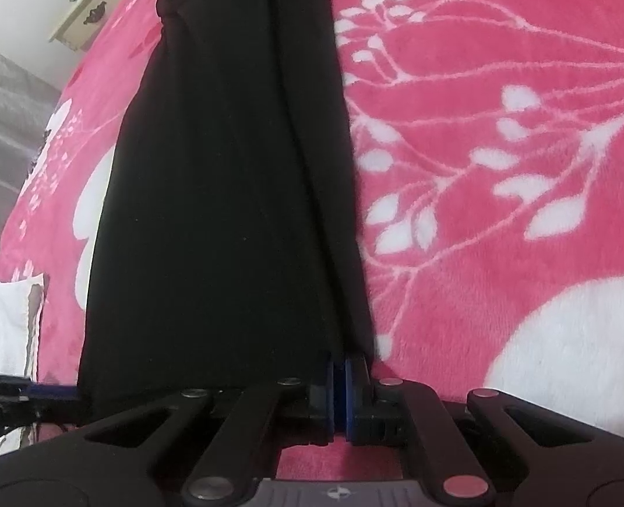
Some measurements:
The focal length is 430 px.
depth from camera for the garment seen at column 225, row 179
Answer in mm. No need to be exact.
240 mm

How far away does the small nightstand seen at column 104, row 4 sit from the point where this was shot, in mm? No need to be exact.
1198 mm

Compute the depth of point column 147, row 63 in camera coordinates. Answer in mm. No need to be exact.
462 mm

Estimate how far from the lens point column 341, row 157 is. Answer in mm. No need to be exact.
190 mm

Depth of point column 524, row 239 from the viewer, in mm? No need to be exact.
133 mm

